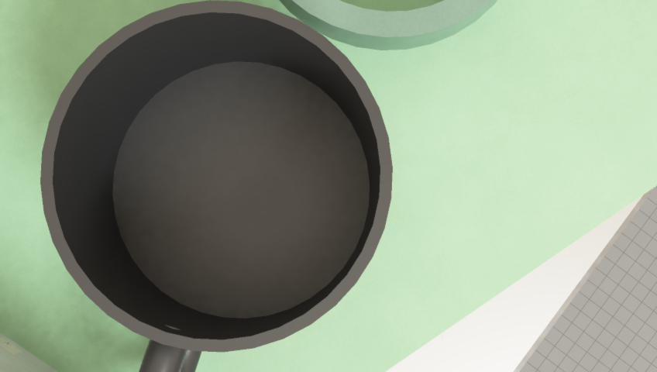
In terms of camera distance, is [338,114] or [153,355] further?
[338,114]

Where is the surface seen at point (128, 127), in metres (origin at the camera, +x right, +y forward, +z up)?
(-0.062, 0.364, 0.018)

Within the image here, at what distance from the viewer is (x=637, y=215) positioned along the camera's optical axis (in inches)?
40.32

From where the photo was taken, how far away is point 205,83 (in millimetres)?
366

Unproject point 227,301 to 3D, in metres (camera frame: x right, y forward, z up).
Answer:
(-0.031, 0.363, -0.036)

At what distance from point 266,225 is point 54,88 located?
8.0cm

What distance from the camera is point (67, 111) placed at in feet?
0.941

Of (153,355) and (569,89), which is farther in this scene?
(569,89)

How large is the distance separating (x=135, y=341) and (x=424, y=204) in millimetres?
100

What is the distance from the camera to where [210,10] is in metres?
0.287

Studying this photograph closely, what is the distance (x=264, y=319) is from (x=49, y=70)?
0.347 ft

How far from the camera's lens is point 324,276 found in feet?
1.191

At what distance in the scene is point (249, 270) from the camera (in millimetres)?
363

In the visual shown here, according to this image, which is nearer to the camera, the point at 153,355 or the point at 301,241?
the point at 153,355

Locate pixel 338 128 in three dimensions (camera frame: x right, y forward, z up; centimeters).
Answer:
(0.3, 36.5, 1.8)

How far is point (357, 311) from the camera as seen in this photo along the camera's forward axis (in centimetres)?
36.7

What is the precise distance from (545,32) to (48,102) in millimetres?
158

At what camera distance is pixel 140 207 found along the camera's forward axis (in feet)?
1.195

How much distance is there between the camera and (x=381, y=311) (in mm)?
367

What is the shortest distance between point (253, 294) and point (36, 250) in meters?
0.070

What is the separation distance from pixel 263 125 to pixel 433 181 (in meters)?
0.056
